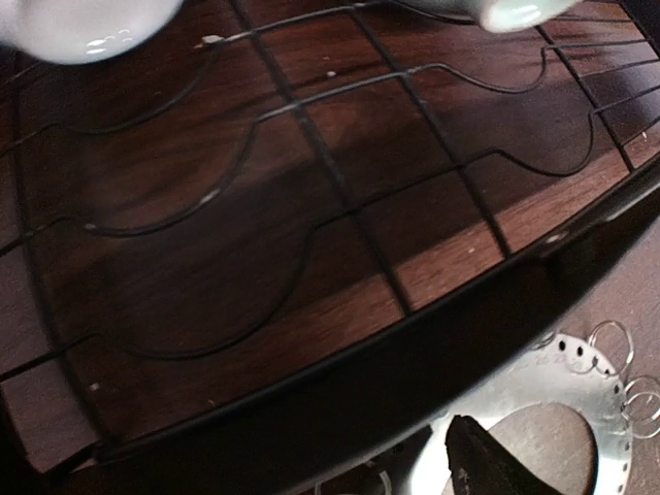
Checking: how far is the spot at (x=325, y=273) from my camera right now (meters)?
0.108 meters.
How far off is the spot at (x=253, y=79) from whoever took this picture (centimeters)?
11.7 centimeters.
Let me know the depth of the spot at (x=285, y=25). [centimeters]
12.4 centimeters.
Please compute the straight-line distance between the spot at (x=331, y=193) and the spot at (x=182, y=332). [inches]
2.6 inches.
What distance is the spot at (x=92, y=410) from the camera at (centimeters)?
8.8 centimeters.
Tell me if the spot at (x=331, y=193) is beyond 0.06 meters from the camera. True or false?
True.
